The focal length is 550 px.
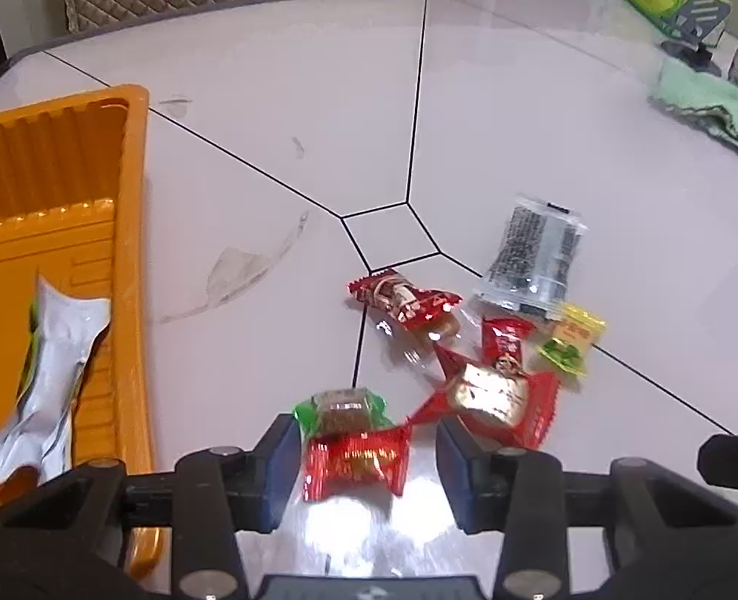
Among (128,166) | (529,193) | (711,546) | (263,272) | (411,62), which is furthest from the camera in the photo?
(411,62)

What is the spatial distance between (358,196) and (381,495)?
7.39 inches

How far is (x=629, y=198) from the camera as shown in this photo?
372 mm

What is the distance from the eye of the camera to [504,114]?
42.0cm

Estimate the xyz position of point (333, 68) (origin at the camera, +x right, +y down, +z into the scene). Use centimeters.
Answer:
(-3.0, -19.6, 44.0)

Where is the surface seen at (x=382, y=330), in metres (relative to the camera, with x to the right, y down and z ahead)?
(0.007, 0.015, 0.283)

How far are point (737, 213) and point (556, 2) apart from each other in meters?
0.394

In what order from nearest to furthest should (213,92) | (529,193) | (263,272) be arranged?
(263,272)
(529,193)
(213,92)

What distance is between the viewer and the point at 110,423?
23.4 cm

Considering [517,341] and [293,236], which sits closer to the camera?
[517,341]

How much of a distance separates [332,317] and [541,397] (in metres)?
0.113

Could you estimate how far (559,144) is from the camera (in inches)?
15.83

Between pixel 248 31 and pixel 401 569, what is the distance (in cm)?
46.9

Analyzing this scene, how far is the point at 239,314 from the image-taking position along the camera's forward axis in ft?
0.926

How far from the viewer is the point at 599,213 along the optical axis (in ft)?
1.173

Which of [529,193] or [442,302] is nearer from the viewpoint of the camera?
[442,302]

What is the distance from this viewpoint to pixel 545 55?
50.1 cm

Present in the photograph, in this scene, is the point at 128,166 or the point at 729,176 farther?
the point at 729,176

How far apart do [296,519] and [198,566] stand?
0.168 metres

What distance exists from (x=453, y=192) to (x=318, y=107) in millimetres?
129

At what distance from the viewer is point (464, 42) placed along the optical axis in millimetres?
494

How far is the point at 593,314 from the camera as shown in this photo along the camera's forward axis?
288 millimetres

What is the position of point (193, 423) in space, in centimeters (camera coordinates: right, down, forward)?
(-8.1, 5.7, 24.3)
